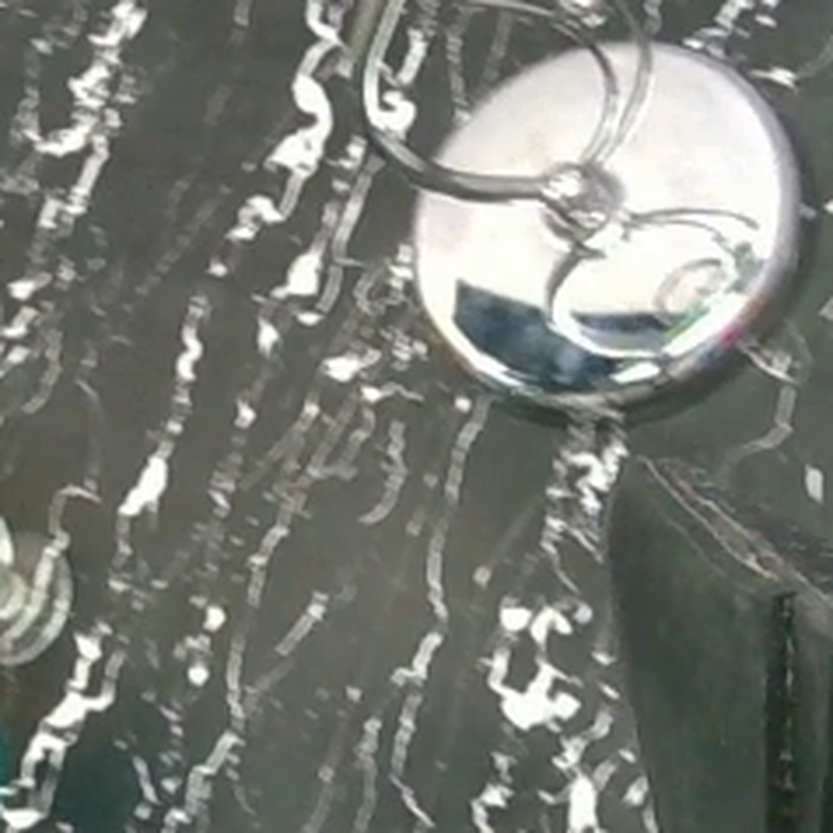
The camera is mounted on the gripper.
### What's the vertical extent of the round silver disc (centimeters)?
2.9

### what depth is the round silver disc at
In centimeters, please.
46.7

